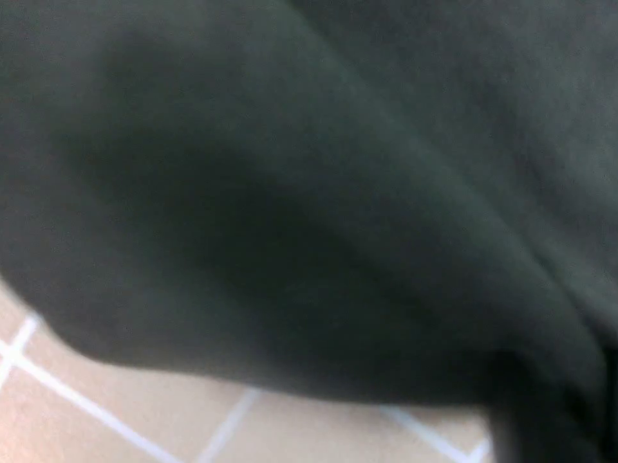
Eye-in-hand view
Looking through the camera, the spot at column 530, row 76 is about 11.5 cm away.
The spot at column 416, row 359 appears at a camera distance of 12.5 cm.
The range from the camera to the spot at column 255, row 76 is 11.7 cm.
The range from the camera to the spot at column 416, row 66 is 11.8 cm.
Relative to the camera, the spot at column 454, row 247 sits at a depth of 11.7 cm.
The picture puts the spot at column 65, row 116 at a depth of 12.1 cm.
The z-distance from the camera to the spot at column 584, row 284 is 12.0 cm.
